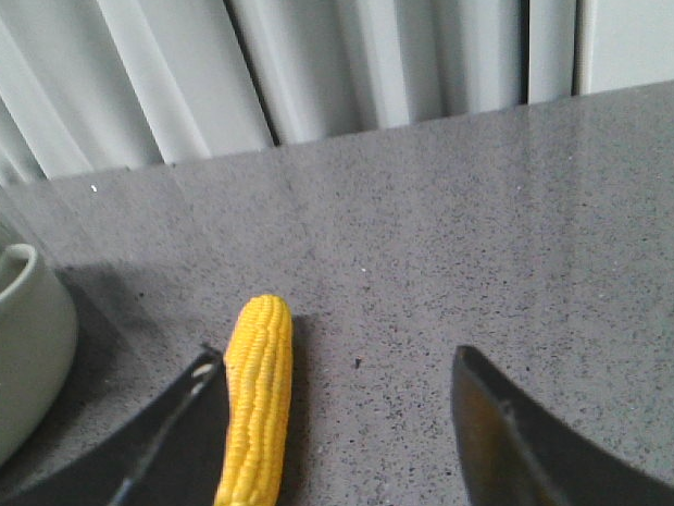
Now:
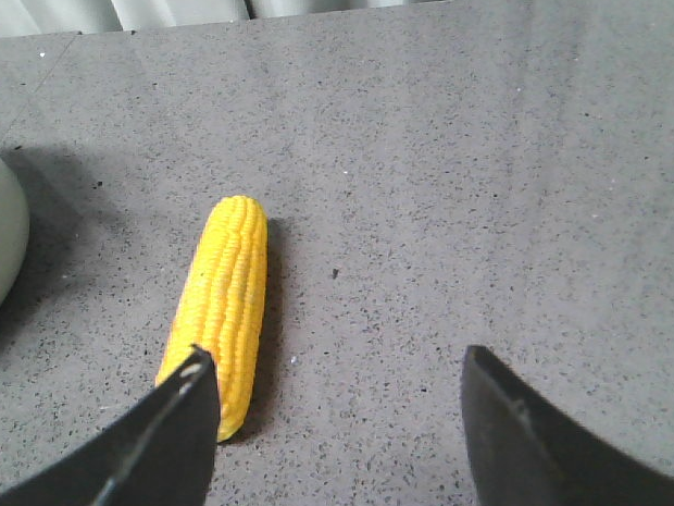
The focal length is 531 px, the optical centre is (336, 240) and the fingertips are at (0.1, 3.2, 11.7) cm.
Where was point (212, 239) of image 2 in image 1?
[242, 335]
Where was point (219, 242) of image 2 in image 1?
[247, 337]
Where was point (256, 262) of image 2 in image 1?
[282, 354]
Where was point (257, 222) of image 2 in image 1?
[282, 318]
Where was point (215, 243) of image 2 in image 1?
[244, 338]
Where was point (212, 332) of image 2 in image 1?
[242, 421]
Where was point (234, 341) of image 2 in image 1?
[262, 429]
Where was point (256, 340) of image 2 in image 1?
[283, 429]
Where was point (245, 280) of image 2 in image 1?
[272, 371]
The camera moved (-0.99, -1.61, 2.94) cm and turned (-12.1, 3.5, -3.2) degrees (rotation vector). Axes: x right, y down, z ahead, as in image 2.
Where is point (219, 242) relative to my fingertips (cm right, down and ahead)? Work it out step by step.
Match in image 1: (247, 337)
Lens distortion: small
Corrected for the turn = (247, 337) rotated by (12.1, -3.5, 3.2) degrees = (213, 218)
Parallax in y = 218 - 242 = -24 px
Pixels from centre = 218 - 240 = -22 px
Depth = (focal length × move down - pixels from centre × move ahead) / parallax = (531 × (-1.61) - (-22) × 2.94) / (-24) = (-854.91 - (-64.68)) / (-24) = -790.23 / (-24) = 32.9 cm
Right of the camera = (x - centre x) × depth / focal length = (219 - 336) × 32.9 / 531 = -7.2 cm
Down from the camera = (y - centre y) × depth / focal length = (242 - 240) × 32.9 / 531 = 0.1 cm
Offset = (right, down, depth) - fingertips = (-7.2, 0.1, 32.9) - (0.1, 3.2, 11.7) = (-7.3, -3.1, 21.2) cm
Between the fingers? no
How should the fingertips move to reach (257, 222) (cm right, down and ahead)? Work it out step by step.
Match in image 1: (282, 318)
Lens distortion: small
Corrected for the turn = (282, 318) rotated by (12.1, -3.5, 3.2) degrees = (248, 201)
Parallax in y = 201 - 222 = -21 px
Pixels from centre = 201 - 240 = -39 px
Depth = (focal length × move down - pixels from centre × move ahead) / parallax = (531 × (-1.61) - (-39) × 2.94) / (-21) = (-854.91 - (-114.66)) / (-21) = -740.25 / (-21) = 35.2 cm
Right of the camera = (x - centre x) × depth / focal length = (257 - 336) × 35.2 / 531 = -5.2 cm
Down from the camera = (y - centre y) × depth / focal length = (222 - 240) × 35.2 / 531 = -1.2 cm
Offset = (right, down, depth) - fingertips = (-5.2, -1.2, 35.2) - (0.1, 3.2, 11.7) = (-5.3, -4.4, 23.5) cm
Between the fingers? no
